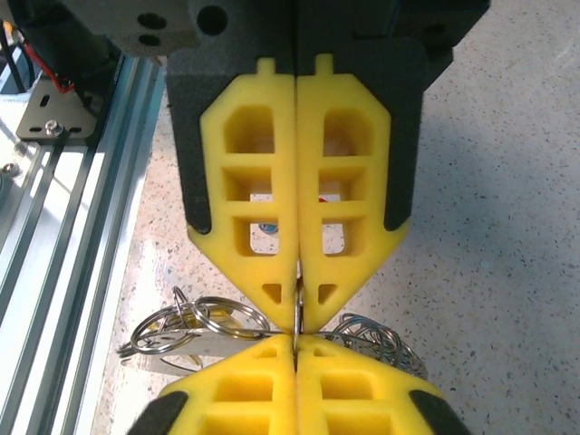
Q: Please report the distance between the lens and pixel (319, 361).
A: 7.5 centimetres
Q: What distance is pixel (193, 137) from the camera at?
A: 7.4 centimetres
Q: What depth would a depth sensor at the camera report for pixel (72, 135)?
A: 31.3 centimetres
Q: What's the depth to pixel (384, 122)?
A: 7.4 centimetres
Q: At what distance from the camera does pixel (29, 90) appear?
A: 34.8 centimetres
Q: What distance is pixel (334, 419) from the camera at?
A: 5.8 centimetres
Q: Please tell me the depth of pixel (416, 149) as seen from the camera.
A: 7.6 centimetres
